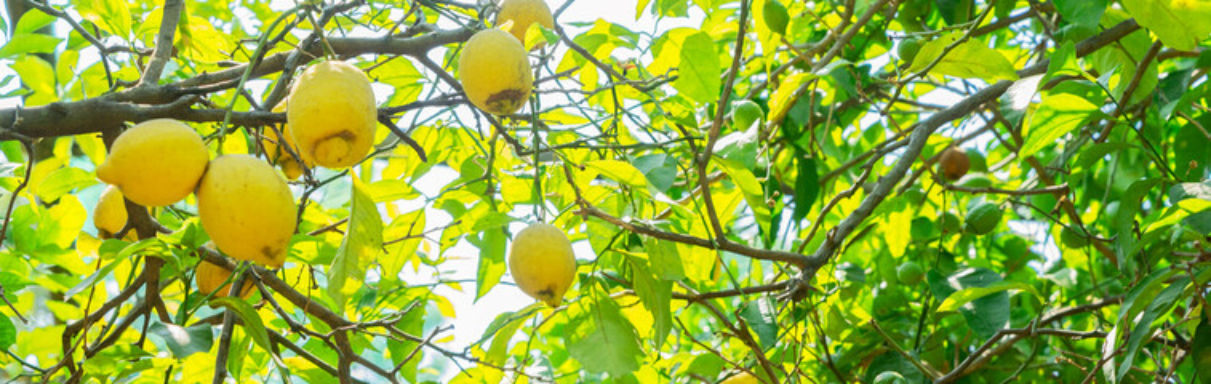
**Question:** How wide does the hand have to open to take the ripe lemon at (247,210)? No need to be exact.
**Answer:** 6 cm

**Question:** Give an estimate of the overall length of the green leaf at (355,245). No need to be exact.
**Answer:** 10 cm

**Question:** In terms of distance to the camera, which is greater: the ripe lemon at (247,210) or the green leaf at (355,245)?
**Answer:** The green leaf

